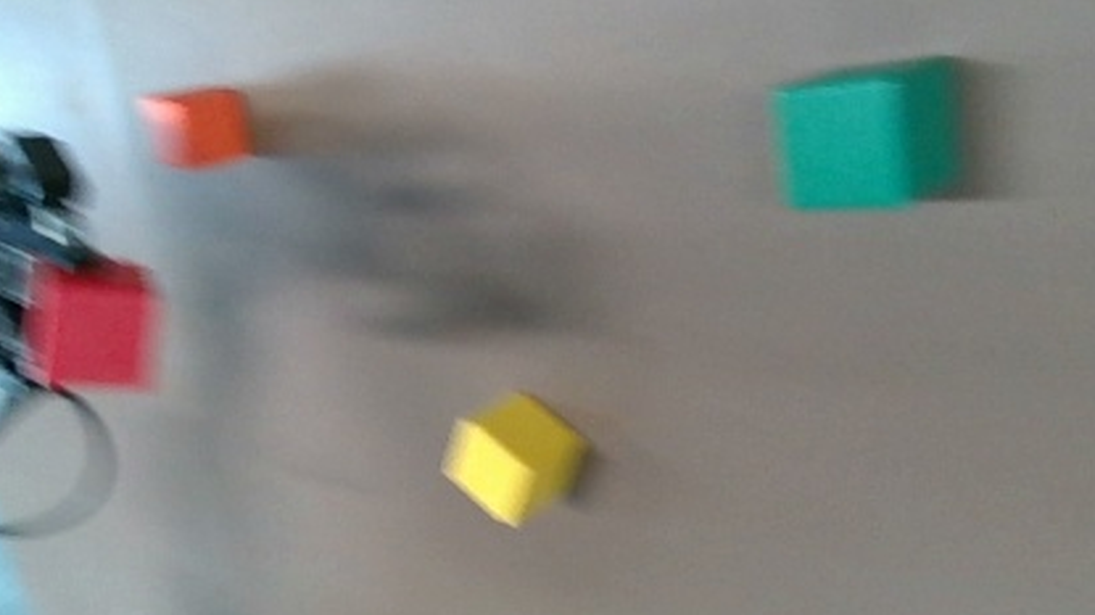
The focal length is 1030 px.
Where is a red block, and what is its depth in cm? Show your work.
Location: (199, 128)
Edges: (155, 134), (249, 122)
Span in pixels = sqrt((249 - 155)^2 + (134 - 122)^2) = 95 px
True span ≈ 6.7 cm
Distance from the camera = focal length * true span / span in pixels = 1030 * 6.7 / 95 = 72.6 cm
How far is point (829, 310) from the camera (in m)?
0.459
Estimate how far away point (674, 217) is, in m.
0.502
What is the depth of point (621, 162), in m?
0.512
